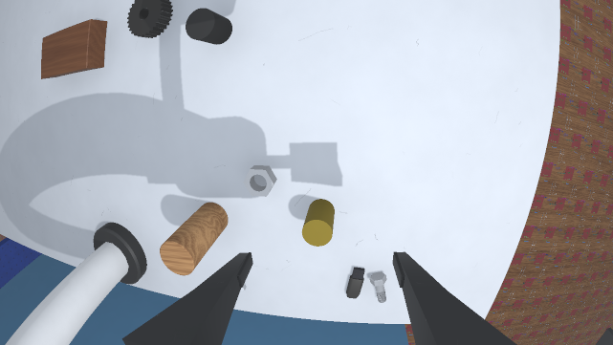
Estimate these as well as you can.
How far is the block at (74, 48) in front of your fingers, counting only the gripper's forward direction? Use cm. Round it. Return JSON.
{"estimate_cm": 8}
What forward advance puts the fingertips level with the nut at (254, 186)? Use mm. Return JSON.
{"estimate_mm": 101}
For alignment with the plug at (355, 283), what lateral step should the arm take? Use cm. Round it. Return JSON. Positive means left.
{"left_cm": -3}
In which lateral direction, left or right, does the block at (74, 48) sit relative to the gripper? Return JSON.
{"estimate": "left"}
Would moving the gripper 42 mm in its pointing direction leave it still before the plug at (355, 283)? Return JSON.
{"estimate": true}
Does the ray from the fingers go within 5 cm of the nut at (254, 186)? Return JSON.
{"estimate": false}
